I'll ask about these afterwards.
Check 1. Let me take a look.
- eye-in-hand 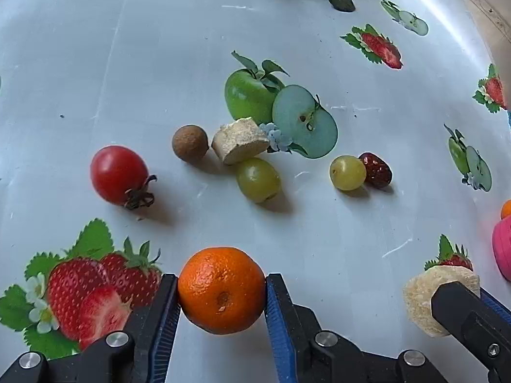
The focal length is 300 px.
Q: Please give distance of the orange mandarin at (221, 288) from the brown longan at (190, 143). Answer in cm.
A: 8.7 centimeters
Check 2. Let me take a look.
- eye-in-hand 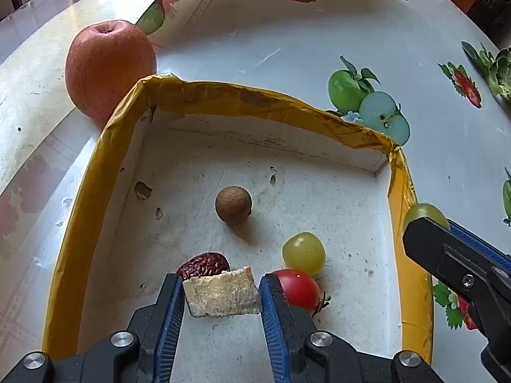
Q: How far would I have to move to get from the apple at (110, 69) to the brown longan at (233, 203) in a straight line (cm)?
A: 11.7 centimeters
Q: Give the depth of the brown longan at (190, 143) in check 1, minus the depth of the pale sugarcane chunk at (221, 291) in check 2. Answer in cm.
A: 5.5 centimeters
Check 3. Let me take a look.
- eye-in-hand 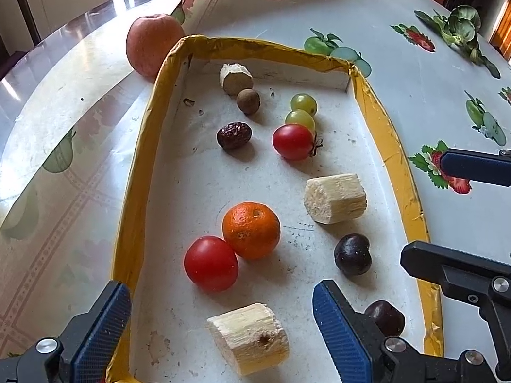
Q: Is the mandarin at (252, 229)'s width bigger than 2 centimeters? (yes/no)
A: yes
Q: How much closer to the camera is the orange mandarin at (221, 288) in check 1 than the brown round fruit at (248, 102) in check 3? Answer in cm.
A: 14.7 centimeters
